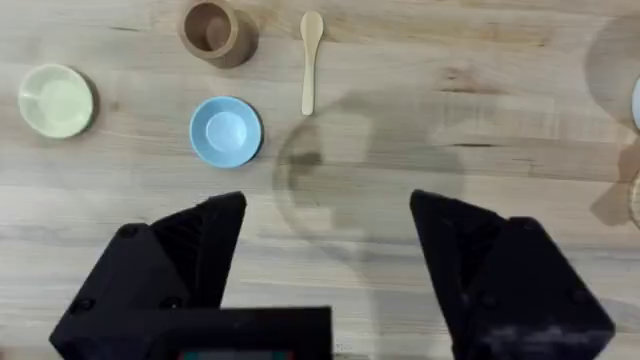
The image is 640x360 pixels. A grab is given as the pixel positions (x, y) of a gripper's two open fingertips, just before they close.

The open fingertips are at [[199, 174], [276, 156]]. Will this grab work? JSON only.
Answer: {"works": false, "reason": "slips"}

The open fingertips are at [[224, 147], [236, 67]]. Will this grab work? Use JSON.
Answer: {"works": false, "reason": "blocked"}

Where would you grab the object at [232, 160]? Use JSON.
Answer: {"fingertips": [[224, 92], [231, 172]]}

